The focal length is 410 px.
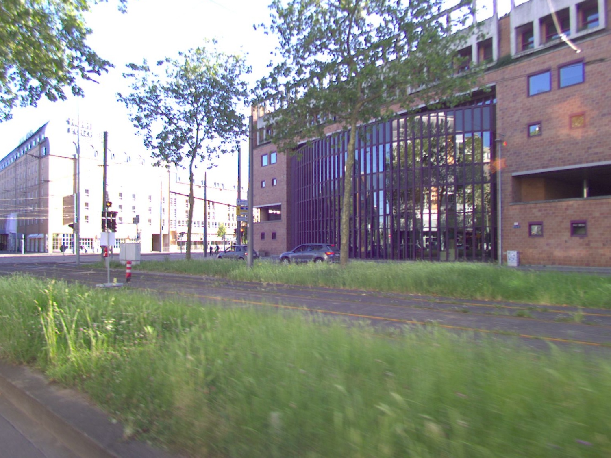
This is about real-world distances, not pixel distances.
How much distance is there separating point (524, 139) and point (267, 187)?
29843 millimetres

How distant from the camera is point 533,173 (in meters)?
29.9

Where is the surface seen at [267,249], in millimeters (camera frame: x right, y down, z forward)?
(-4888, 2577, 51510)

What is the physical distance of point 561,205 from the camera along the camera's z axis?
27.7m

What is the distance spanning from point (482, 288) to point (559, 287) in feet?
5.40

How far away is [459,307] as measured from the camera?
9096mm

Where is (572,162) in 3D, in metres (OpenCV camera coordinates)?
(16.73, -4.08, 27.27)

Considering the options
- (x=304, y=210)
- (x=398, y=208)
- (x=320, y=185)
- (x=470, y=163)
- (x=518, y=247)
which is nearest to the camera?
(x=518, y=247)

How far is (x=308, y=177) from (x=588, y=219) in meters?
23.5

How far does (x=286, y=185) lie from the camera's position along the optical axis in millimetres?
48835

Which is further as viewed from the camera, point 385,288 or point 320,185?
point 320,185

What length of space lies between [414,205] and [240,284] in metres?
22.2

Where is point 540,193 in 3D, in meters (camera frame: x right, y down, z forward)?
(16.75, -2.49, 30.75)

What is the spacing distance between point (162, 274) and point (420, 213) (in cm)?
2138

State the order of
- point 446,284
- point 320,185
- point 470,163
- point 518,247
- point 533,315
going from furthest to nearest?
point 320,185
point 470,163
point 518,247
point 446,284
point 533,315

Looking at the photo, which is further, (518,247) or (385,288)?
(518,247)

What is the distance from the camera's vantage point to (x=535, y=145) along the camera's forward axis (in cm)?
2885

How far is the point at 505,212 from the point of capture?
30135mm

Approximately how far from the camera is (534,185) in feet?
101

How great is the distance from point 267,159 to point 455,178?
85.1 ft

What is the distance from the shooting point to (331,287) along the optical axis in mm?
13096

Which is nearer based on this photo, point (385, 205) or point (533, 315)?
point (533, 315)

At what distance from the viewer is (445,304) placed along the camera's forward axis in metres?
9.37
